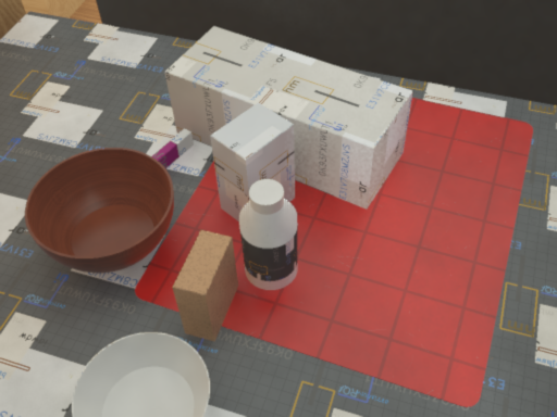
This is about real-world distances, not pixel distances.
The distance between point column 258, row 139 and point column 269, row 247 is 106 mm.
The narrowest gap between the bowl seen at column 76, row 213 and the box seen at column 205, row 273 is 45 mm.
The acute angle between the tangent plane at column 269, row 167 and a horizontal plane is 90°.
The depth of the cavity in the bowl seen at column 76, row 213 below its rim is 58 mm.
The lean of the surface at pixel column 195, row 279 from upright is 90°.
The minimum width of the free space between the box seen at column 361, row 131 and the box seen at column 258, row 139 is 11 mm.
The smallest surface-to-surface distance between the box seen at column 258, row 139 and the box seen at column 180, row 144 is 90 mm.
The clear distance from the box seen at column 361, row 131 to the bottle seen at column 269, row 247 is 88 mm.
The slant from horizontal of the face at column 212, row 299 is 90°.
